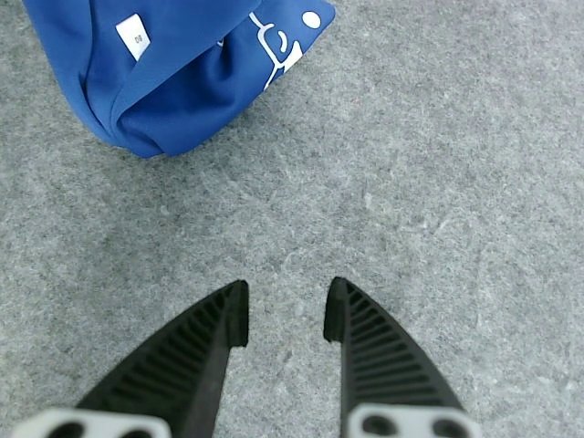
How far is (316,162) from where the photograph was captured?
0.820ft

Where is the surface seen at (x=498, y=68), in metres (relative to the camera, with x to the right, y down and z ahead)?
(0.135, -0.101, 0.278)

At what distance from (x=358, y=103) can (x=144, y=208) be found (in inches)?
5.66

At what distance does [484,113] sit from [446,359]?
0.16 m

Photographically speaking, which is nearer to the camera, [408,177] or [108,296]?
[108,296]

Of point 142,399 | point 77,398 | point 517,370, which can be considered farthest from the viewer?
point 517,370

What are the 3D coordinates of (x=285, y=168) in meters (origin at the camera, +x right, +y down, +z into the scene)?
(-0.008, -0.030, 0.247)

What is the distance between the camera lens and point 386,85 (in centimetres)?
26.5

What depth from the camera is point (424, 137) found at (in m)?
0.26

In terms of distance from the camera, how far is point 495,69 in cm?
27.8

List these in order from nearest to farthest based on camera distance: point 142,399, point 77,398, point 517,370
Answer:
point 142,399
point 77,398
point 517,370

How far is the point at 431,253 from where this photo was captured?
251mm

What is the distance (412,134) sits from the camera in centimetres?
26.2

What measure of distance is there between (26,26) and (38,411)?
21.3cm

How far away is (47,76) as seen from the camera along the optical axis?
0.773 ft

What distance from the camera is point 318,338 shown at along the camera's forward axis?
0.23 meters

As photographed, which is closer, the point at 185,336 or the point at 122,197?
the point at 185,336

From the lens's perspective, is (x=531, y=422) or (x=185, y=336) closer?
(x=185, y=336)

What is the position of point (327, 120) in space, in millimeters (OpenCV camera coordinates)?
(18, -61, 255)

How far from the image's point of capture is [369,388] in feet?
0.29

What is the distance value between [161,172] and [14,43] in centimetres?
11.4

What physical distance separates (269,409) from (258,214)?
0.351ft

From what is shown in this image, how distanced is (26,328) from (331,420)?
0.552 ft
